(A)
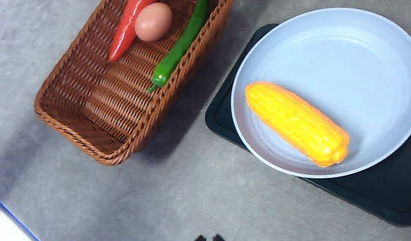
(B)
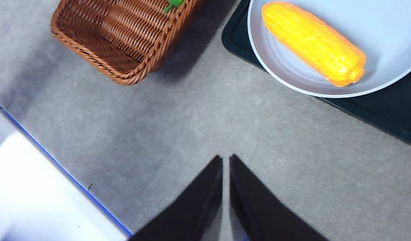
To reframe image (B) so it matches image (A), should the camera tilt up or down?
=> up
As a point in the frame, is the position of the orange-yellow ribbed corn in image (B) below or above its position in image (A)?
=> above
